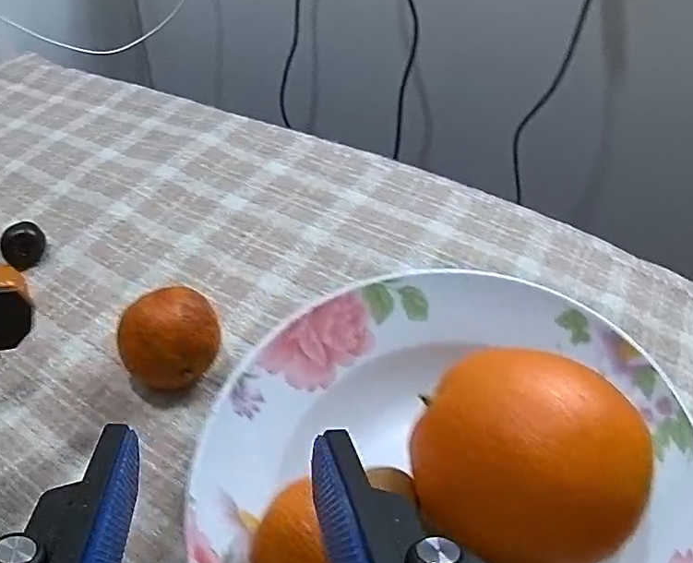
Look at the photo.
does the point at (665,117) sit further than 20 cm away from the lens yep
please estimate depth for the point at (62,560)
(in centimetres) Roughly 6.7 cm.
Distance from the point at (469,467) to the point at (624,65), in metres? That's roughly 0.372 m.
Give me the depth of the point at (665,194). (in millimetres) Approximately 425 mm.
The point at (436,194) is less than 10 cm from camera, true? nope
